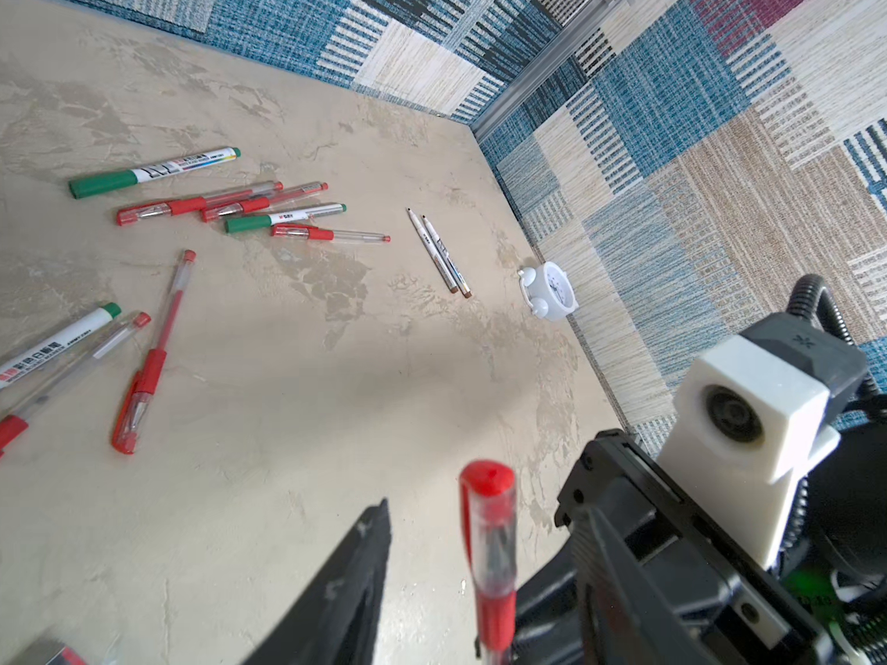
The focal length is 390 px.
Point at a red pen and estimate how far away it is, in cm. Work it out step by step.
Pixel: (126, 434)
Opposite edges: (119, 451), (191, 250)
Size in pixels = sqrt((191 - 119)**2 + (451 - 250)**2) = 214 px
Physical size ~ 14.7 cm
Distance from the camera = focal length * physical size / size in pixels = 390 * 14.7 / 214 = 26.8 cm
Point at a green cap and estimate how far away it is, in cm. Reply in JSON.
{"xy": [87, 187], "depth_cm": 28.4}
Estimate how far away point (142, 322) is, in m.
0.279
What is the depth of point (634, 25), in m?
0.716
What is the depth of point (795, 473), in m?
0.126
